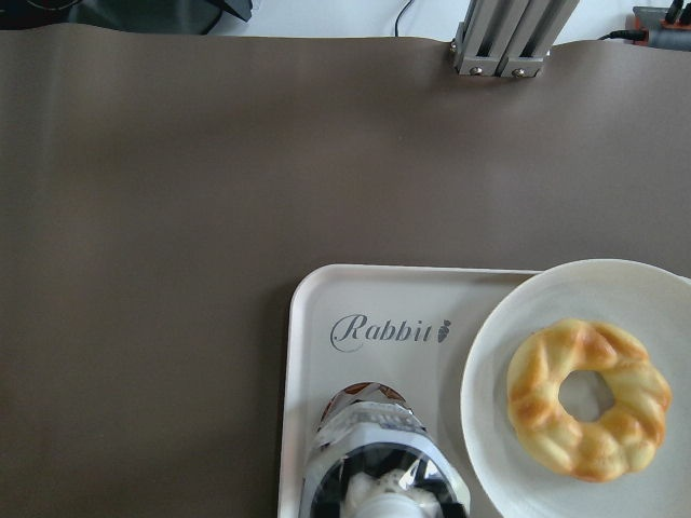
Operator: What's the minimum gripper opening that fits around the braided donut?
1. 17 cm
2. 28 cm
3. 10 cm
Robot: 3
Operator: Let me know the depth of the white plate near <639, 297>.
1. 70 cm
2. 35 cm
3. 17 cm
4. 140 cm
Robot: 2
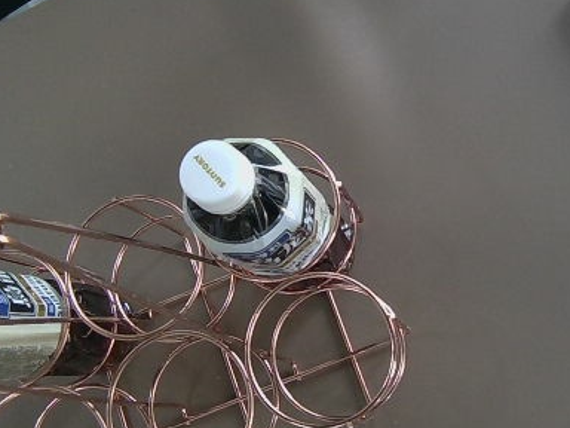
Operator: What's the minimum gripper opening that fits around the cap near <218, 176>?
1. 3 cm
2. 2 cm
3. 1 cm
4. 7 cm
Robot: 1
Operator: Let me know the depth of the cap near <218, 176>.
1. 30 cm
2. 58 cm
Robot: 1
